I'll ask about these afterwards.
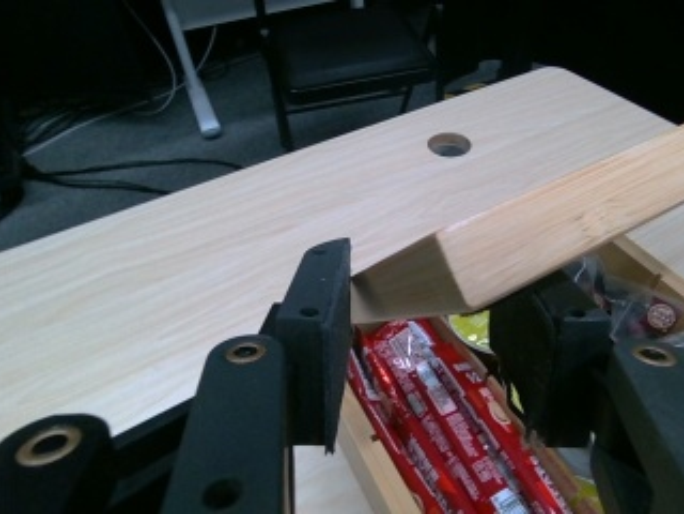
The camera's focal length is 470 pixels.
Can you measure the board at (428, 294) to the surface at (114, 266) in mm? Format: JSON {"estimate_mm": 417}
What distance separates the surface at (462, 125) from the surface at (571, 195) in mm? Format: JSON {"estimate_mm": 511}
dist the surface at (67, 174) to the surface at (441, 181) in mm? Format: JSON {"estimate_mm": 1587}
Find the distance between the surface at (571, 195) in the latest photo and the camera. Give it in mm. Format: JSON {"estimate_mm": 75}
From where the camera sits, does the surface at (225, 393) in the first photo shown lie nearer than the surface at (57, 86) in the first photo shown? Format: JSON {"estimate": true}
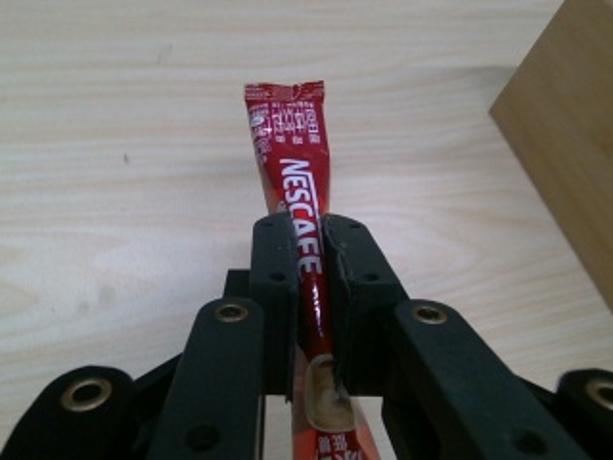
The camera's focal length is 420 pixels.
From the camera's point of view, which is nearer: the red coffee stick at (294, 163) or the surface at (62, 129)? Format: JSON {"estimate": "red coffee stick at (294, 163)"}
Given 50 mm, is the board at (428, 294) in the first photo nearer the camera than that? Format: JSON {"estimate": false}
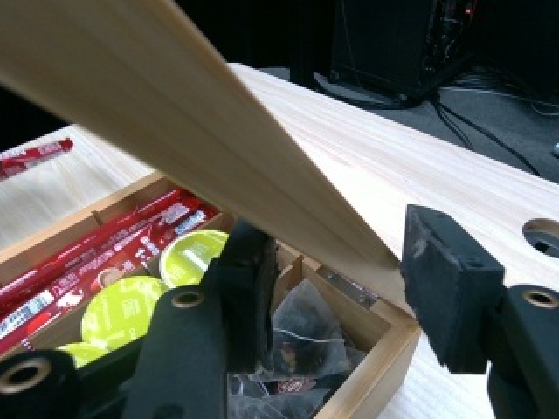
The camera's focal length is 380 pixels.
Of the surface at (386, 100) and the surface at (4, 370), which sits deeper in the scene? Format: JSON {"estimate": "surface at (386, 100)"}
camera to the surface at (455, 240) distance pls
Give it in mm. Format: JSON {"estimate_mm": 78}
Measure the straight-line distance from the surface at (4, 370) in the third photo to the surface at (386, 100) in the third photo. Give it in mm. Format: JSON {"estimate_mm": 1909}
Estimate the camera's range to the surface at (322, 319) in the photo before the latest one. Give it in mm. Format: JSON {"estimate_mm": 87}
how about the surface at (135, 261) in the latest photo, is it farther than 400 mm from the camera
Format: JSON {"estimate": false}
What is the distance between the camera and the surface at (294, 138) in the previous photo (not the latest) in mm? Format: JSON {"estimate_mm": 107}
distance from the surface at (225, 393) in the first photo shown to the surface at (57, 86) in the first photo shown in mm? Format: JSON {"estimate_mm": 2109}
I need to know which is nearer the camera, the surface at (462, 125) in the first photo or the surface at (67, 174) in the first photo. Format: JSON {"estimate": "surface at (462, 125) in the first photo"}
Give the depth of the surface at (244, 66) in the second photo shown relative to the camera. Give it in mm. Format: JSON {"estimate_mm": 234}
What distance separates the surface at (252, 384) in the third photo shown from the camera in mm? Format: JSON {"estimate_mm": 198}
